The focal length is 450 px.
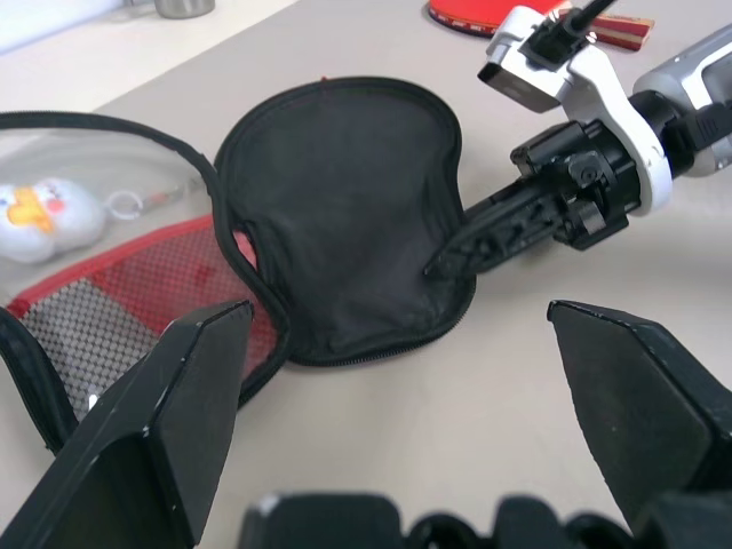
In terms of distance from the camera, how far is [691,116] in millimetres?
203

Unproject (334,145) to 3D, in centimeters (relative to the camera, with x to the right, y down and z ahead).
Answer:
(-2.3, -9.6, 33.2)

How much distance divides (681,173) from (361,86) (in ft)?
0.85

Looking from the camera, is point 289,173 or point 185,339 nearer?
point 185,339

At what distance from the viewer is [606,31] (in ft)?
1.53

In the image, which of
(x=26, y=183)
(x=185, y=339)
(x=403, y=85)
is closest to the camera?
(x=185, y=339)

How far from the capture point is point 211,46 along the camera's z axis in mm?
472

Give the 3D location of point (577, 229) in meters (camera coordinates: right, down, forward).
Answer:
(0.102, -0.023, 0.219)

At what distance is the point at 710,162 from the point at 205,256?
0.850ft

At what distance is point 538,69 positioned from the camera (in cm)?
20.5

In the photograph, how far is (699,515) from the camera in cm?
5.1

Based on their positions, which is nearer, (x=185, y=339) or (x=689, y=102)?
(x=185, y=339)

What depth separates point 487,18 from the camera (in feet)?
1.57

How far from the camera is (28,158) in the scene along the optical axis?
31.7cm

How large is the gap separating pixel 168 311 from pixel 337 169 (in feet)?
0.48

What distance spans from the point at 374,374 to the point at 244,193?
150 millimetres

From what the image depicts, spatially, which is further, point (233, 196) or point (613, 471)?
point (233, 196)

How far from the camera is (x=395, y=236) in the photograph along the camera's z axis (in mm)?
272

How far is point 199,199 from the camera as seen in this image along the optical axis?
0.973 feet

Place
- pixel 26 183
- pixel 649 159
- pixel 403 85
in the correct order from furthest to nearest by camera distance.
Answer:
1. pixel 403 85
2. pixel 26 183
3. pixel 649 159

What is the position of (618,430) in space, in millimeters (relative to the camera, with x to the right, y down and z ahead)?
(44, 27, 78)

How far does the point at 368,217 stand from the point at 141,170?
6.56 inches

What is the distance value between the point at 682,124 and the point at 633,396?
0.19 meters
